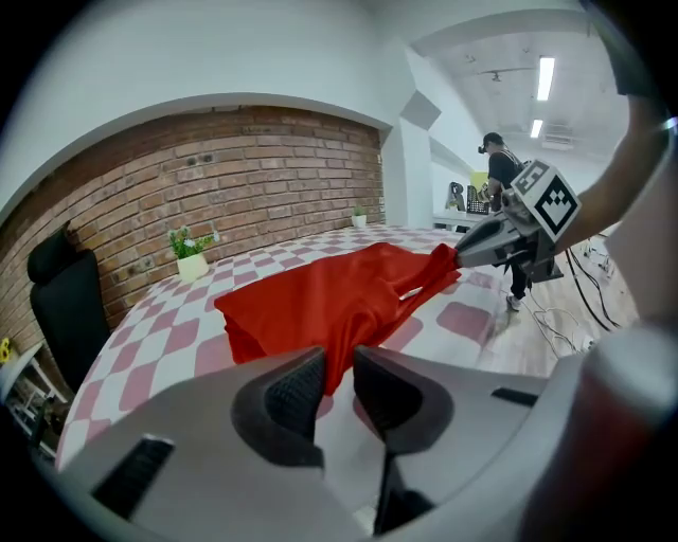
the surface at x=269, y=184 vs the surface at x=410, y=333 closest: the surface at x=410, y=333
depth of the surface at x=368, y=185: 101 cm
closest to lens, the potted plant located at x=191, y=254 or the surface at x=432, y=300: the surface at x=432, y=300
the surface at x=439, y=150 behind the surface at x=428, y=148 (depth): 35 cm
